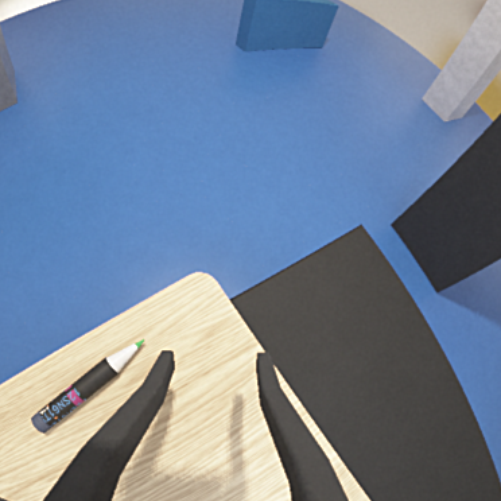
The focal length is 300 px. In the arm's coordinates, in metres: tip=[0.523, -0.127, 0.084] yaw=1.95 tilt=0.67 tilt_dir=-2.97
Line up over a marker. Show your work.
Marker: at (82, 389)
Where the gripper would land if lowered straight down: (206, 369)
Error right in the image ≈ -0.083 m
Error up in the image ≈ -0.021 m
Image right, in the arm's axes = (cos(yaw), sin(yaw)) = (cos(1.95), sin(1.95)) = (-0.370, 0.929)
Image up, in the arm's axes = (-sin(yaw), cos(yaw)) = (-0.929, -0.370)
Move = error right × image right + error up × image up = -0.083 × (-0.370, 0.929) + (-0.021) × (-0.929, -0.370) = (0.050, -0.069) m
Target = tip + move = (0.523, -0.127) + (0.050, -0.069) = (0.573, -0.196) m
Length of the move = √(0.050² + (-0.069)²) = 0.085 m
Already lined up (within 0.02 m)? 0.085 ≥ 0.02, so no
